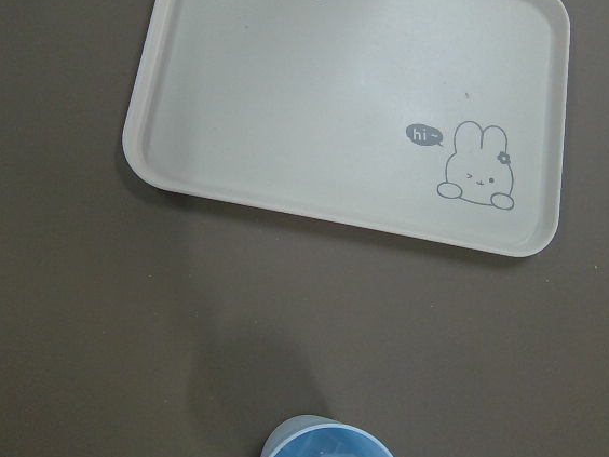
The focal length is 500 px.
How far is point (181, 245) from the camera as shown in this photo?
0.33 meters

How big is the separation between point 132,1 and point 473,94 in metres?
0.26

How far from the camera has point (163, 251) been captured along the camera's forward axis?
32.6 centimetres

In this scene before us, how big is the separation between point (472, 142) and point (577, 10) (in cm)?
15.5

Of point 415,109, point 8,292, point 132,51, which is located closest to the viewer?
point 8,292

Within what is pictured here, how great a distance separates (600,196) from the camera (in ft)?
1.25

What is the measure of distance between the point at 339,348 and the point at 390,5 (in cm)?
25.7

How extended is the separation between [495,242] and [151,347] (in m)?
0.24

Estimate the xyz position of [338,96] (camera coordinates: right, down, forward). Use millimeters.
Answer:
(25, -95, 363)

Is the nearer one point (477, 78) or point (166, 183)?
point (166, 183)

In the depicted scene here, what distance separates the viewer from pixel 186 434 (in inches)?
12.14

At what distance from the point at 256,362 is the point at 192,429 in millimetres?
55

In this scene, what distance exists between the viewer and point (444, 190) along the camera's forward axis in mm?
362

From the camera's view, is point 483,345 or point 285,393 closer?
point 285,393

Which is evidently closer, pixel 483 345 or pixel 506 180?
pixel 483 345

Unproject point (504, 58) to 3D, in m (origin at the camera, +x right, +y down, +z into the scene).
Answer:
(0.155, -0.132, 0.389)

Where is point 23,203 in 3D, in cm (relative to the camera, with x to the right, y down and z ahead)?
(-17.7, -1.6, 31.8)

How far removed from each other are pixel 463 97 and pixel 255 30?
0.16 metres

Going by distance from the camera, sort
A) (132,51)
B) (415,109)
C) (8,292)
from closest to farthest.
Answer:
(8,292) < (132,51) < (415,109)

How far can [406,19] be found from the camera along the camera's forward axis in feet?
1.25

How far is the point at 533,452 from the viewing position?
1.114ft

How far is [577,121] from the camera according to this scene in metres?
0.39

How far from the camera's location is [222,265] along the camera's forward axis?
0.33m
